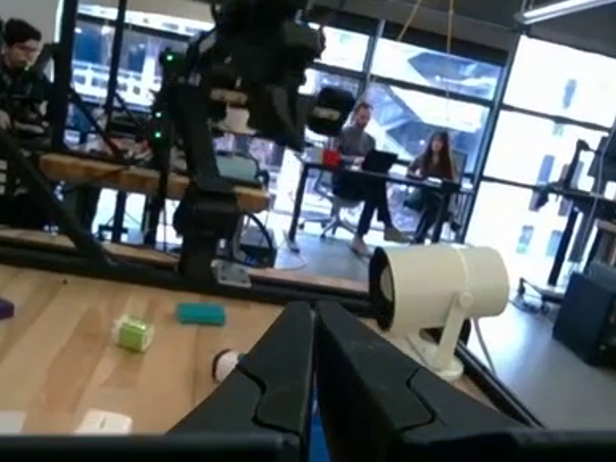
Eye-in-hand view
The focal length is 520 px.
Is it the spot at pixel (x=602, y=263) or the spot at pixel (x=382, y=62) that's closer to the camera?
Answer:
the spot at pixel (x=602, y=263)
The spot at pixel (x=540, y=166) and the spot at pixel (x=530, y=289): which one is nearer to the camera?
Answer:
the spot at pixel (x=530, y=289)
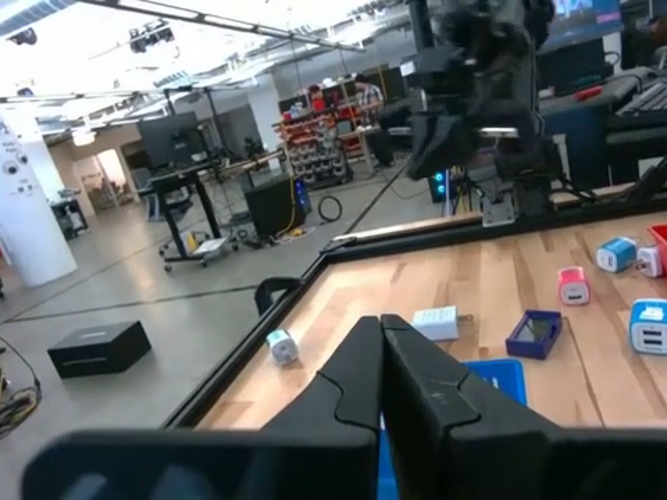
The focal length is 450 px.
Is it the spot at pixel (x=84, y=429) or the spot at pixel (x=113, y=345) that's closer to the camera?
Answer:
the spot at pixel (x=84, y=429)
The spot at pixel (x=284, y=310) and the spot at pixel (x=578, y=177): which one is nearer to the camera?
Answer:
the spot at pixel (x=284, y=310)
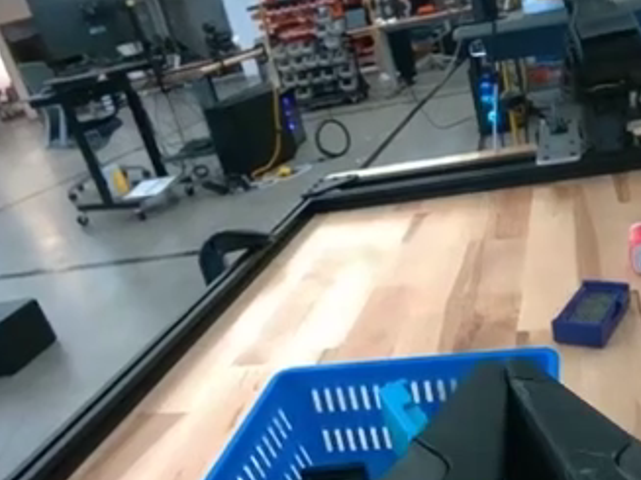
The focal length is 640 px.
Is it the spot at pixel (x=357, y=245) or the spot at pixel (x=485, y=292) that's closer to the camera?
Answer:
the spot at pixel (x=485, y=292)
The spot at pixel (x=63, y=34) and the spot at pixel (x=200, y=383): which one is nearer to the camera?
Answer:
the spot at pixel (x=200, y=383)
